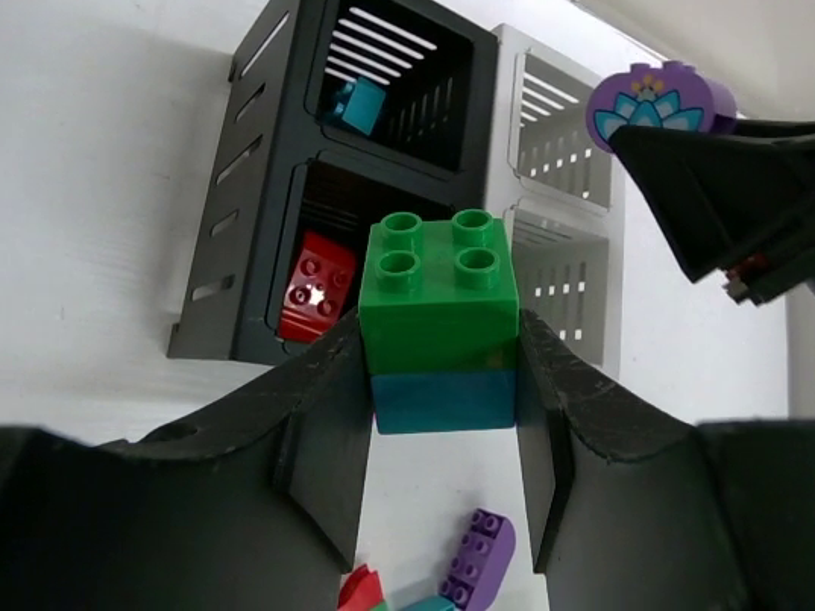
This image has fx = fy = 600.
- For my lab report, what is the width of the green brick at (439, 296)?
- 31 mm
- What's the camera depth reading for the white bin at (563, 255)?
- 374 mm
